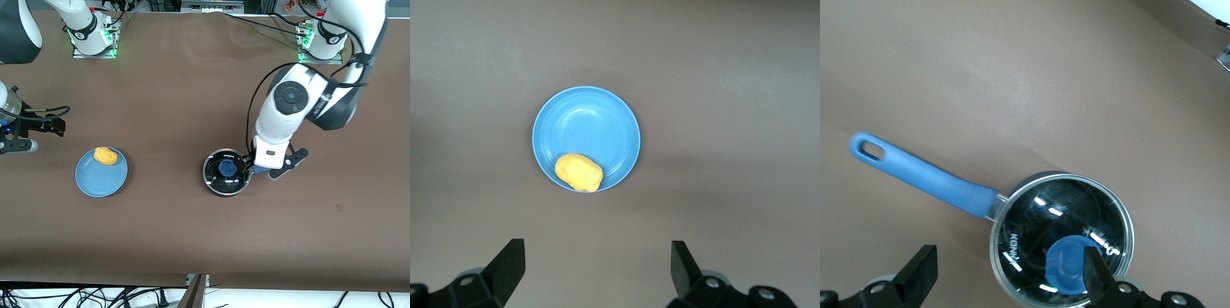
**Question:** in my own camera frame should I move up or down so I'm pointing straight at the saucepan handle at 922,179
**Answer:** up

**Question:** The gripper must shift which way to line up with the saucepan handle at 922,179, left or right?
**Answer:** left

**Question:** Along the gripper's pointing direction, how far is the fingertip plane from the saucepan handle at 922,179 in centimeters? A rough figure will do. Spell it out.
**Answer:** eleven centimetres

